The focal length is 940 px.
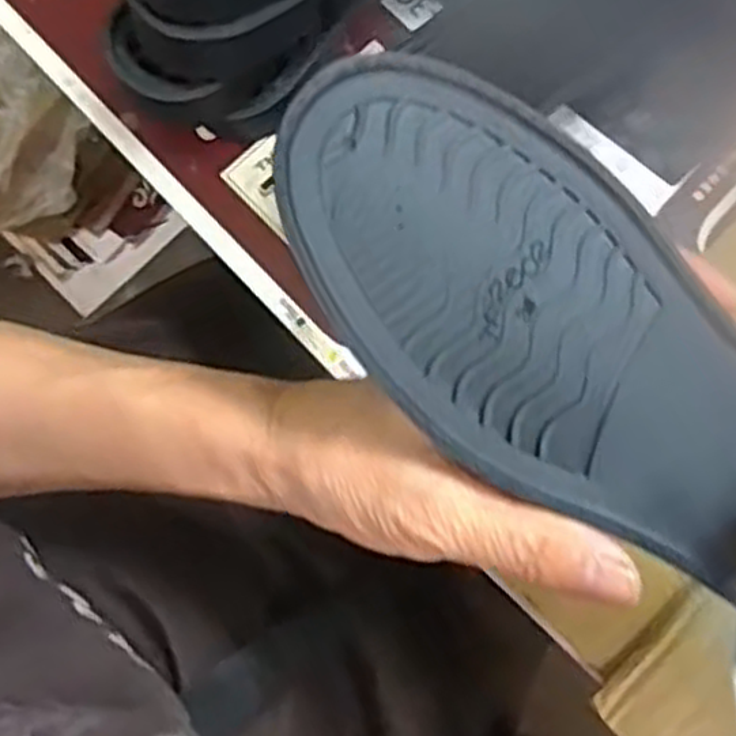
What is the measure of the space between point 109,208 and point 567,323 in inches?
42.25

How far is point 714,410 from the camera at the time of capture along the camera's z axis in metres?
0.25

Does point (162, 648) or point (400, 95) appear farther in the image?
point (162, 648)

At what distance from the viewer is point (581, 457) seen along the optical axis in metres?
0.25

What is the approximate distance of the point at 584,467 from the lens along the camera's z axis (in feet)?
0.83

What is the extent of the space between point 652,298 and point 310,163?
3.93 inches

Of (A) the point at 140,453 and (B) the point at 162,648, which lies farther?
(B) the point at 162,648

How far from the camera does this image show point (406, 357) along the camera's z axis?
0.25 metres

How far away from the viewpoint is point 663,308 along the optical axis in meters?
0.25

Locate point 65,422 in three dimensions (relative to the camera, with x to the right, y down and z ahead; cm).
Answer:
(-9.5, 1.6, 31.4)

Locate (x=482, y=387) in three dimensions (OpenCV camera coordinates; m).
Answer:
(0.031, 0.005, 0.252)

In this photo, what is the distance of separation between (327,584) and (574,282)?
0.23 m

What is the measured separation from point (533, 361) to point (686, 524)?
0.06 m

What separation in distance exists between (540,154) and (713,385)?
80mm

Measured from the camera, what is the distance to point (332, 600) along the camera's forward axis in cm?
43.2

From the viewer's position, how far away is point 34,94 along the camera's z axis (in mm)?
1035

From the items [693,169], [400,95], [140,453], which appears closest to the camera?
[400,95]

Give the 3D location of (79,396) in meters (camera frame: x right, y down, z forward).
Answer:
(-0.091, 0.008, 0.314)

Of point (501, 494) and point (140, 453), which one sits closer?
point (501, 494)

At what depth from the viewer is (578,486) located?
9.97 inches

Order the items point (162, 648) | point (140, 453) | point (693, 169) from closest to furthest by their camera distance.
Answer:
point (140, 453) < point (162, 648) < point (693, 169)

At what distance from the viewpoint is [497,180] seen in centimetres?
24.6

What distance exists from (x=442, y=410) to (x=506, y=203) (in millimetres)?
58
